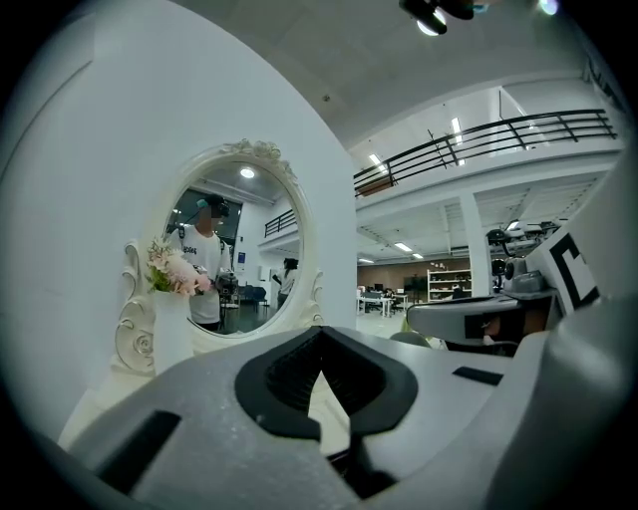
Say the depth of pixel [302, 145]. Give it in cm.
60.9 centimeters
What depth would a depth sensor at the camera report for pixel [290, 158], in cm?
54.4 centimeters
Between pixel [271, 328] and pixel [404, 201], which is nearer the lens?
pixel [271, 328]
quick q: pixel [312, 177] under 30 centimeters from the cam?
no
What distance separates pixel [280, 166] from the camera, in cm?
49.9 centimeters
Along the viewing direction, how far away is pixel [385, 201], in cm?
260.3 centimeters
